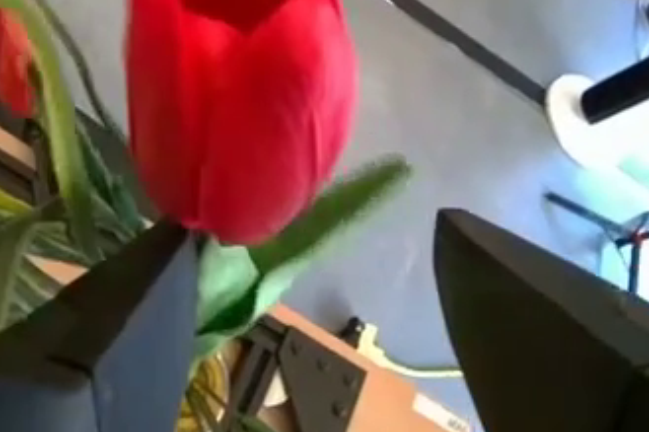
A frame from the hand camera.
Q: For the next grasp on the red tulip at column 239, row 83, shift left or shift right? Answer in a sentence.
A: To reach the red tulip at column 239, row 83, the hand has to go left.
